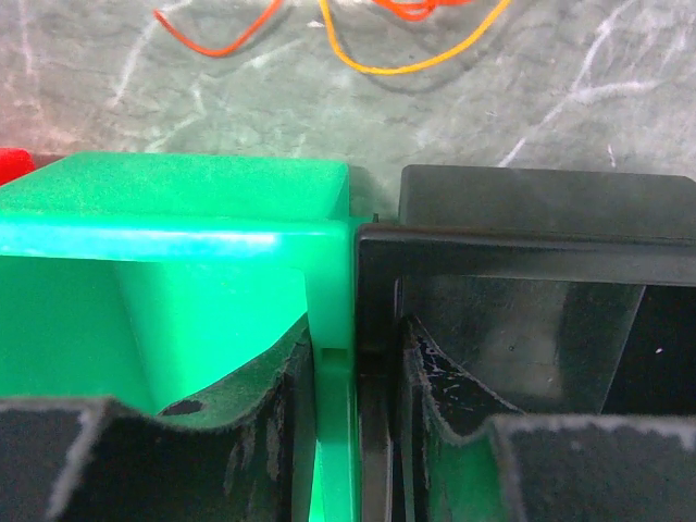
From the camera's point of view, is the counter @ (630, 98) or point (521, 392) farther away? Looks like point (521, 392).
What distance separates point (85, 88) from the camera? Roughly 7.6 inches from the viewpoint.
Roughly how far is point (607, 322) from the counter @ (630, 98) in the actual scene? Estimated: 3.4 inches.
Has point (314, 447) got more than 3.3 inches of space between it and the camera? yes
Let me know the depth of point (369, 483). Point (369, 483) sits about 5.3 inches away.
Figure out whether point (7, 111) or point (355, 240) is nearer the camera. Looks like point (355, 240).
